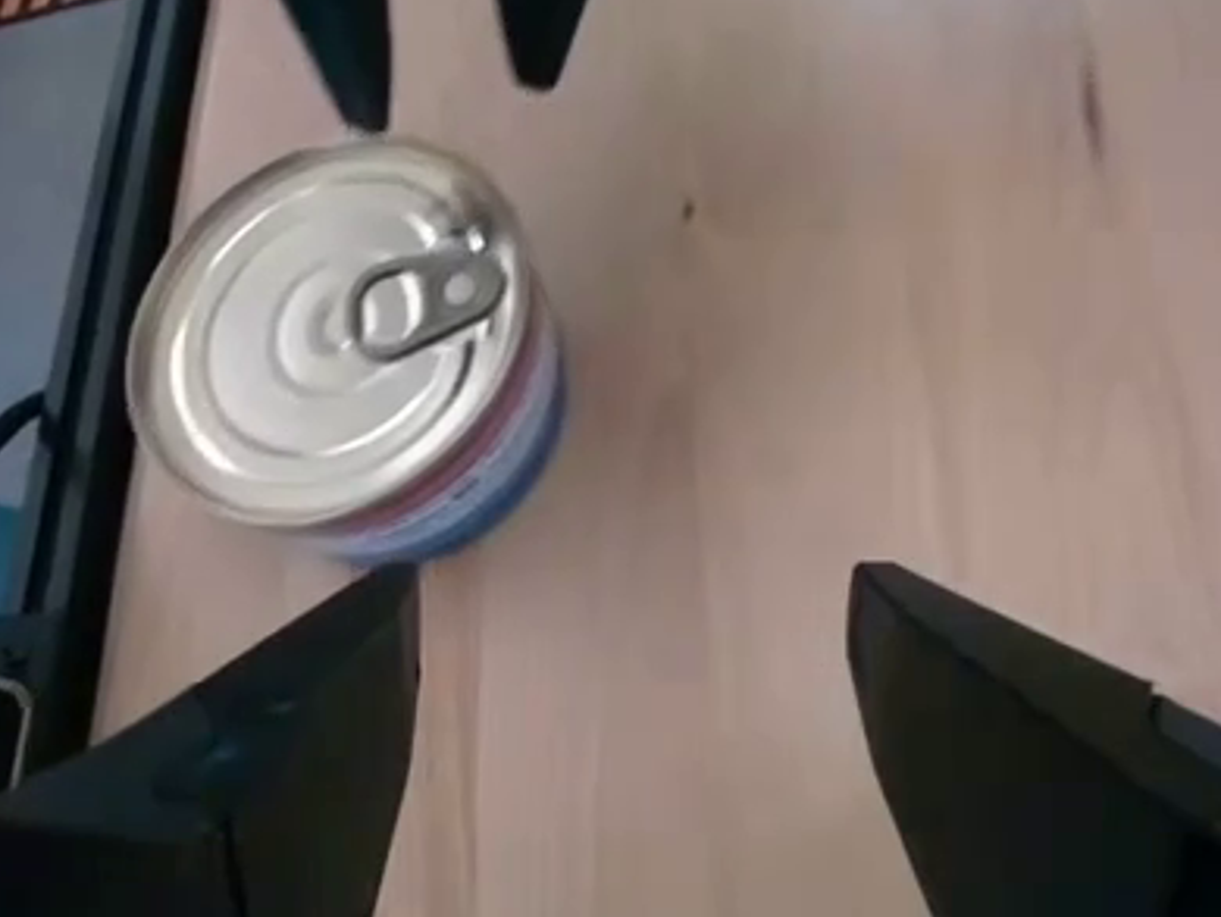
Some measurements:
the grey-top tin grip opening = 0.081 m
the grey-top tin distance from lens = 0.193 m
